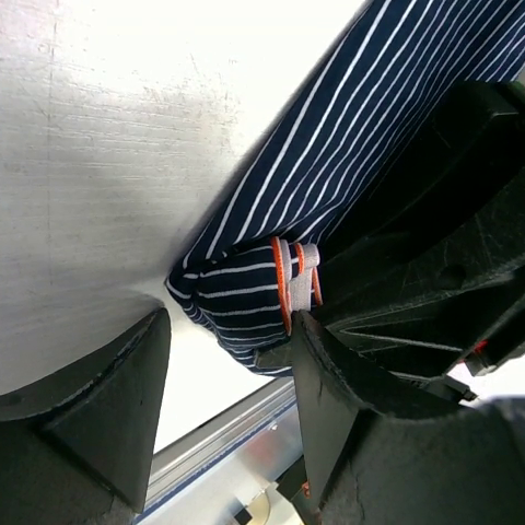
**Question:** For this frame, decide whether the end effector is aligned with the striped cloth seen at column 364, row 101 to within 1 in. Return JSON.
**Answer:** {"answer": false}

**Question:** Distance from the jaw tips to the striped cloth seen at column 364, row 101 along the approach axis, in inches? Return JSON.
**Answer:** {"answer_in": 1.9}

